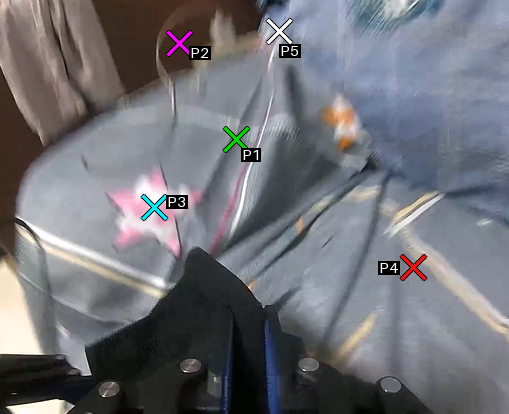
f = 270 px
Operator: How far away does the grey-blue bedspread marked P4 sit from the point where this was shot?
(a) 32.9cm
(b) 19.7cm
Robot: b
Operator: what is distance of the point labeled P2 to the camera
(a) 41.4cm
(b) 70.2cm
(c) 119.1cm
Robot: a
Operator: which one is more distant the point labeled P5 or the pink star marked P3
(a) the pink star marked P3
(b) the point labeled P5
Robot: b
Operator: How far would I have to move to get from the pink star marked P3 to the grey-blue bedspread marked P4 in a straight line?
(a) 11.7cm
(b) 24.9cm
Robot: b
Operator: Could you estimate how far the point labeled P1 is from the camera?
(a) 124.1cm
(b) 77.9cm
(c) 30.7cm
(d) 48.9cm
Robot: c
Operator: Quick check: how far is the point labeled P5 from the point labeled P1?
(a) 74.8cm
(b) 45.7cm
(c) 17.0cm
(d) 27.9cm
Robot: d
